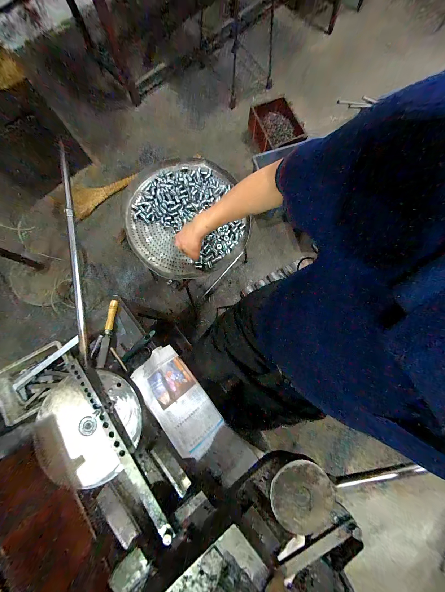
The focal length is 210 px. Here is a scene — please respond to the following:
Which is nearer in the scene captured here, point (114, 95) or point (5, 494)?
point (5, 494)

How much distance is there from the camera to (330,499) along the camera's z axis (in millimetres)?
338

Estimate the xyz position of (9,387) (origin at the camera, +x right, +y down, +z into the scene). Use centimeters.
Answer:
(-51.4, 22.0, 50.2)

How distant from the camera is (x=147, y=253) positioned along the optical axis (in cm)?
63.1

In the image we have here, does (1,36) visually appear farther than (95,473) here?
Yes

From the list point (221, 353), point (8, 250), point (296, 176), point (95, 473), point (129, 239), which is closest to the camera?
point (296, 176)

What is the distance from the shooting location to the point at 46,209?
1267mm

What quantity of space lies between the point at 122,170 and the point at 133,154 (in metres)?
0.317

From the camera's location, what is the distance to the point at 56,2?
4.873ft

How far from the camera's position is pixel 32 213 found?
1222mm

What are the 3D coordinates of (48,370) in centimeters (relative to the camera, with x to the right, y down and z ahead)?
(-42.2, 18.2, 50.7)

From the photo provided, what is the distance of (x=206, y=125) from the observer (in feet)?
5.033

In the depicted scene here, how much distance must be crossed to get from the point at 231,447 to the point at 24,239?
1485 millimetres

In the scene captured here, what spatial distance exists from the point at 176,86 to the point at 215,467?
2.071 meters

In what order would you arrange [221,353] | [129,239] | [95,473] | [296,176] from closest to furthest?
[296,176] → [95,473] → [221,353] → [129,239]

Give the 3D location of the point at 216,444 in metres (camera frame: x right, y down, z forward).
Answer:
(-0.016, 0.354, 0.503)

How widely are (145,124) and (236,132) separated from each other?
83.1 cm

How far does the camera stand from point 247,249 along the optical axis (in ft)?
4.218

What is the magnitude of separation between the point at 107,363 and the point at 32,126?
1.494 metres

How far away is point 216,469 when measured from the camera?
1.492 ft

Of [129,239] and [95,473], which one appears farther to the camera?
[129,239]

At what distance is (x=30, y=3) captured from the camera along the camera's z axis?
144.5 cm

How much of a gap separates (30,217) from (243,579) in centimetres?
169.1
